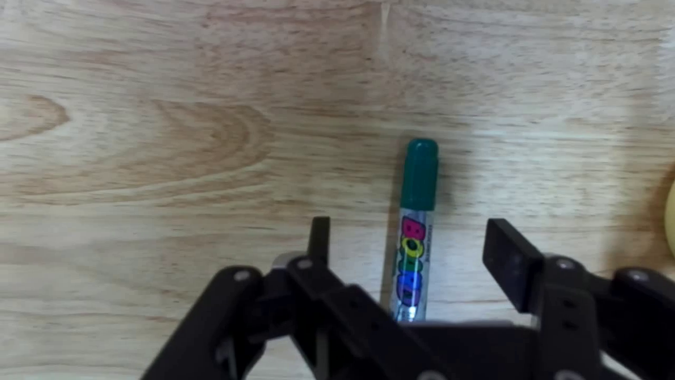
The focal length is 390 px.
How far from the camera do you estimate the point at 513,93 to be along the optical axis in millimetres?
193

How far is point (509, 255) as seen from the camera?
0.466 feet

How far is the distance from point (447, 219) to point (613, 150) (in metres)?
0.093

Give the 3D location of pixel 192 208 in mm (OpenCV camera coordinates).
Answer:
(-72, 8, 191)

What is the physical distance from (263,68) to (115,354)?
0.533 ft

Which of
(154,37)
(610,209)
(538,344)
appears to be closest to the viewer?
(538,344)

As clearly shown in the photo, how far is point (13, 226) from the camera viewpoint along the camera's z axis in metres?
0.187

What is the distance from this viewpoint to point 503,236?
5.79 inches

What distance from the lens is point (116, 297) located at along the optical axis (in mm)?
194

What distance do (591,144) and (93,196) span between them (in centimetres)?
25.0

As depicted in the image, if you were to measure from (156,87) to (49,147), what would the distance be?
0.058 meters

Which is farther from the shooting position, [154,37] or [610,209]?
[610,209]

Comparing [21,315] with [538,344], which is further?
[21,315]

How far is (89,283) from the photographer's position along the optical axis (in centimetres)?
19.2

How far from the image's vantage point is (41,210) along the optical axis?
0.187 metres

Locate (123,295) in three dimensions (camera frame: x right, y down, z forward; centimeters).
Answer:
(-10.8, 5.2, 19.4)

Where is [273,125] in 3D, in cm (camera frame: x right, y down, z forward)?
(-3.2, -3.2, 18.8)

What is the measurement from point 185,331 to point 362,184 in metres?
0.119

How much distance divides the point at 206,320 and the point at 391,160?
0.124m

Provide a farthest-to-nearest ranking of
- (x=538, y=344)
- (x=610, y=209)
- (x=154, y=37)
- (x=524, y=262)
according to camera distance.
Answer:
1. (x=610, y=209)
2. (x=154, y=37)
3. (x=524, y=262)
4. (x=538, y=344)

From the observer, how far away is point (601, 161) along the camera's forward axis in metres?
0.200

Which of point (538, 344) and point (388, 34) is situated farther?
point (388, 34)

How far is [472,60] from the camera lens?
0.624 feet
